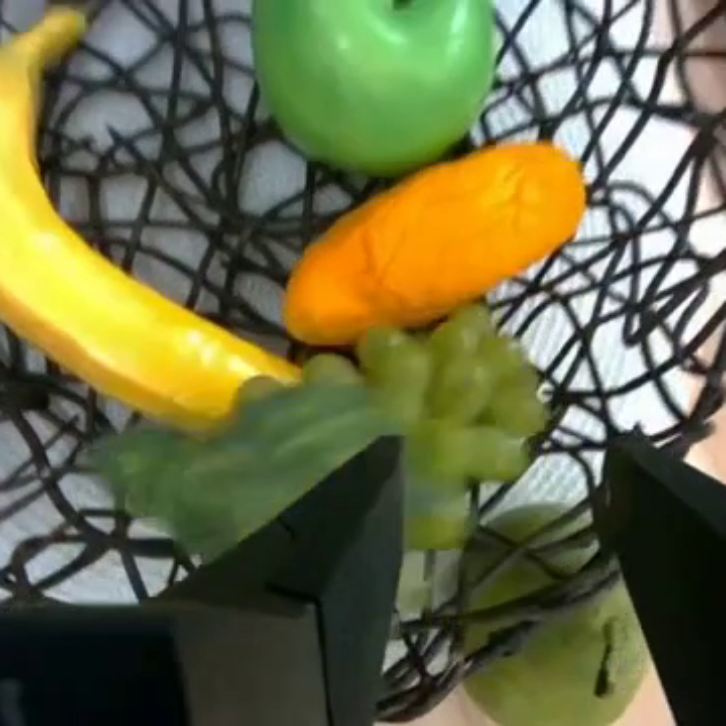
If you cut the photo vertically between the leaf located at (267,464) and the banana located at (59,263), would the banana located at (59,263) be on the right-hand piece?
no

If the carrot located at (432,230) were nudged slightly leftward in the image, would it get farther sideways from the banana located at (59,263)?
no

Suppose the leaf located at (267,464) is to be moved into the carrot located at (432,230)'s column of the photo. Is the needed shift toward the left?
no

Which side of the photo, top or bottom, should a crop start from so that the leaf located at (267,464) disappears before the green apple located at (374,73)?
bottom

